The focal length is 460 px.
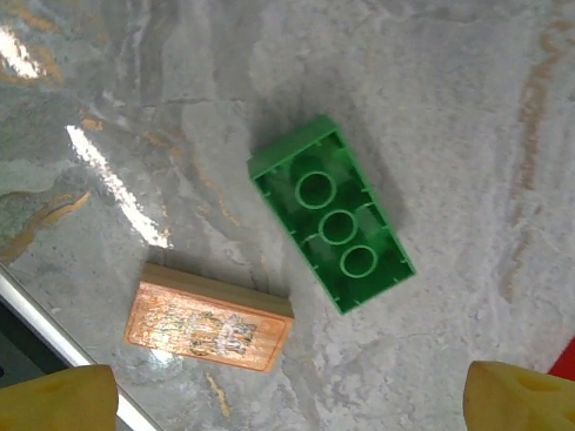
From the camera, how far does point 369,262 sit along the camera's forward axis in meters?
0.17

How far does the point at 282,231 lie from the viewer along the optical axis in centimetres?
17.8

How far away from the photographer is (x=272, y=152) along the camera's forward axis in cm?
15.3

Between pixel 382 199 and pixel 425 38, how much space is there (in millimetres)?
59

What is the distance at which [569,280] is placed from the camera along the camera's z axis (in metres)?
0.21

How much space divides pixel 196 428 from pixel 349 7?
0.19m

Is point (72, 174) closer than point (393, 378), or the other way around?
point (72, 174)

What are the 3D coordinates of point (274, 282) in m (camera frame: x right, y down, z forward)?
(-0.005, 0.027, 0.186)

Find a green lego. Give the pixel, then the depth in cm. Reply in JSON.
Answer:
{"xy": [332, 211], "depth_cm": 15.4}

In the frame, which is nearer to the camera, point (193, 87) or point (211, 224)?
point (193, 87)

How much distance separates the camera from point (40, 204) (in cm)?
16.1

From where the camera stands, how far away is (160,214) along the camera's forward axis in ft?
0.55

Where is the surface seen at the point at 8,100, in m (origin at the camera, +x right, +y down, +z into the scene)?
(-0.089, -0.037, 0.146)

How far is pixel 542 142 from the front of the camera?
0.18 meters

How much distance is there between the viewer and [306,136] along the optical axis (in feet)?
0.49

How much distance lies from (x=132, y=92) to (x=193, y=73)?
0.069 ft

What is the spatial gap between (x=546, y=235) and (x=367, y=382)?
0.10 metres
